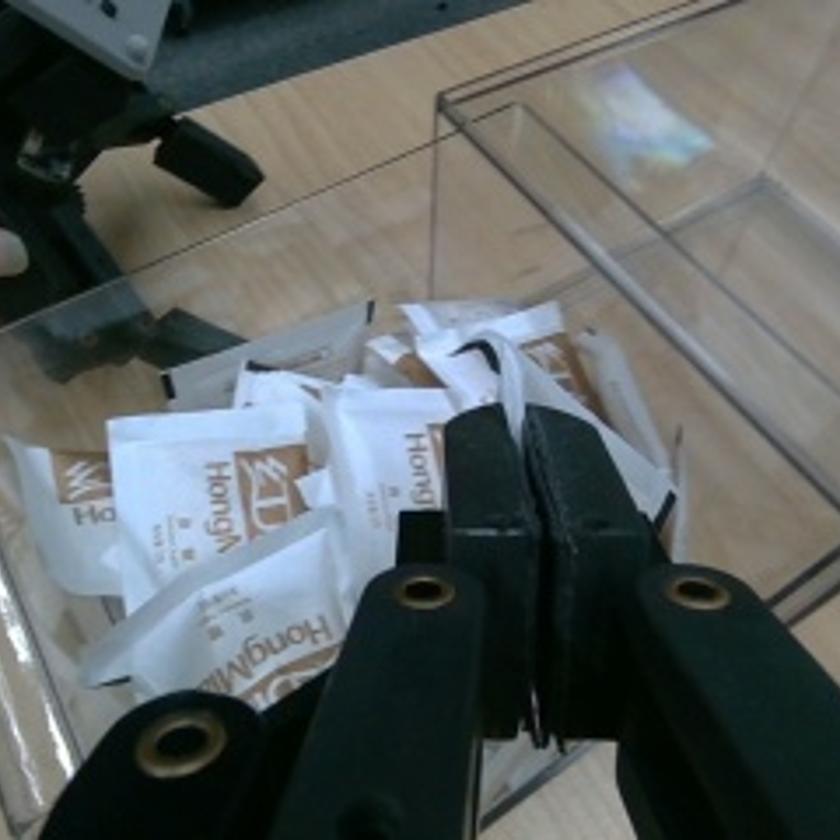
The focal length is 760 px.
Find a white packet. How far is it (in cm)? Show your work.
Pixel: (208, 463)
Edge pixels: (119, 514), (300, 498)
Size in the image = sqrt((300 - 119)^2 + (514 - 498)^2) = 182 px
True size ≈ 4.3 cm
Distance = focal length * true size / size in the image = 760 * 4.3 / 182 = 18.0 cm
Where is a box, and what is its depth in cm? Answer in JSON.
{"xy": [806, 190], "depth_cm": 34.6}
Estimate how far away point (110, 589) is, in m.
0.18
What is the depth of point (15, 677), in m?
0.14
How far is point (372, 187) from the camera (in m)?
0.21
